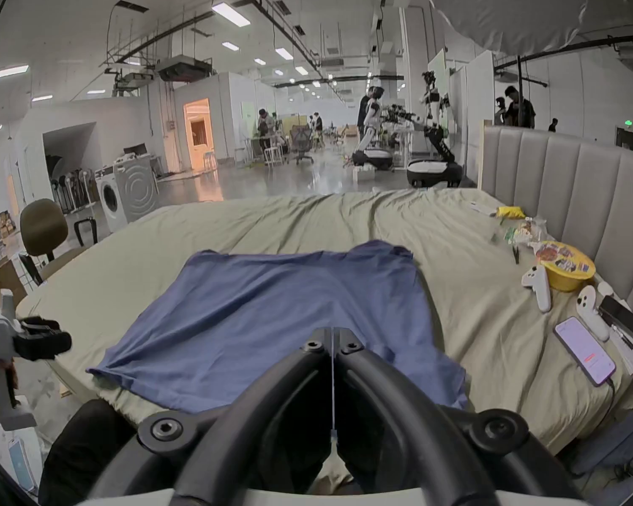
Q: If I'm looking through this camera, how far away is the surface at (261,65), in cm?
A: 597.4
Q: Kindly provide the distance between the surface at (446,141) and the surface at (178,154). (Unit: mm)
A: 7829
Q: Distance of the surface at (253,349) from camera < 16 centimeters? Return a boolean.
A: false
